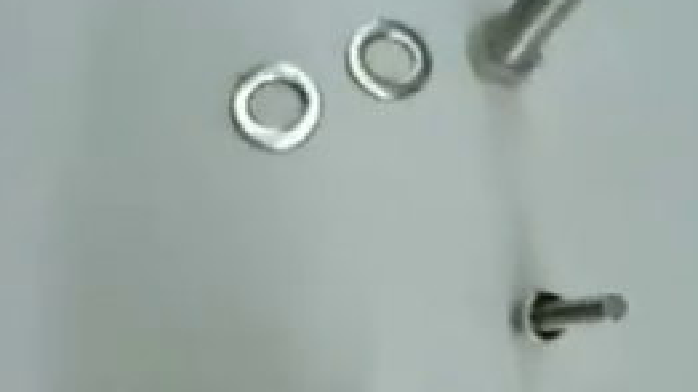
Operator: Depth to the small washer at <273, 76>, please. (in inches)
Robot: Depth: 8.7 inches.
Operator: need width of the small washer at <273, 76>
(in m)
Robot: My estimate is 0.034 meters.
